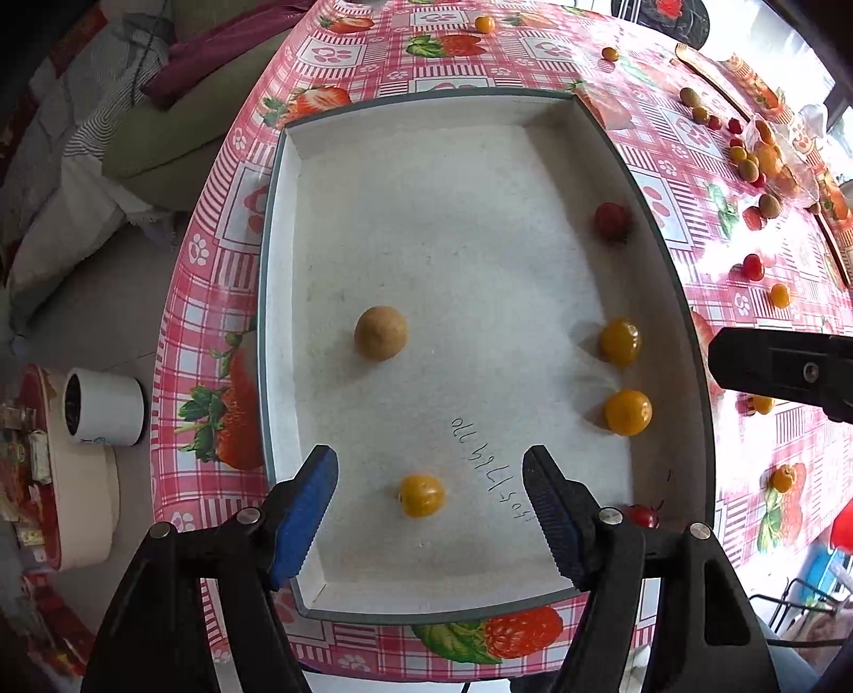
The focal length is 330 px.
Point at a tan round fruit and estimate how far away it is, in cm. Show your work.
Location: (380, 332)
Endpoints: (381, 306), (381, 361)
Span in the image = 361 - 306 = 55 px
Actual span ≈ 2.5 cm
Distance from the camera = focal length · actual span / span in the image = 330 · 2.5 / 55 = 15.0 cm
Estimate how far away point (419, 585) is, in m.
0.14
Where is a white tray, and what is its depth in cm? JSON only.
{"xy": [278, 267], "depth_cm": 16.1}
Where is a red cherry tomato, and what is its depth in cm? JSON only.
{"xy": [643, 516], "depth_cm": 12.7}
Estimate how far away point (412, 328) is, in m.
0.17
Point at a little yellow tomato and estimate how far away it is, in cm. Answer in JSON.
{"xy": [421, 496], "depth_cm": 13.5}
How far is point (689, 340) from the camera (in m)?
0.13
